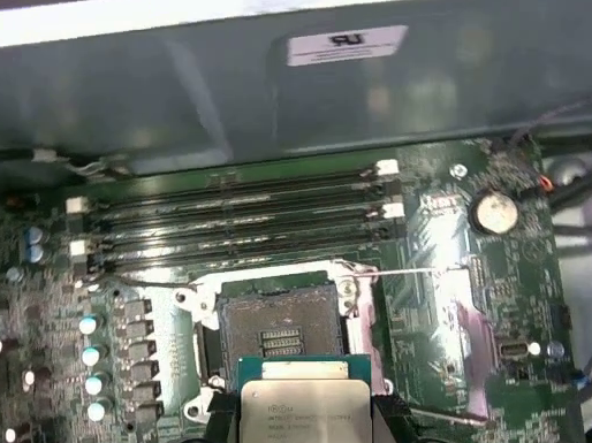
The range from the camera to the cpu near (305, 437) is 14.2 centimeters.
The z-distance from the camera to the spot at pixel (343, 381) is 14.5 centimeters.
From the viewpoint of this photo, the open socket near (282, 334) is 22.1 centimeters away.
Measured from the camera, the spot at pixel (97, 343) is 22.1 centimeters away.
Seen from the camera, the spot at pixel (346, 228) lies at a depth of 23.0 centimeters.
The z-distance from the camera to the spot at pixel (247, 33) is 11.0 centimeters.
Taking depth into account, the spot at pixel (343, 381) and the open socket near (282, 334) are 7.9 centimeters apart.
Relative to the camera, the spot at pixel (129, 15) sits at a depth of 8.4 centimeters.
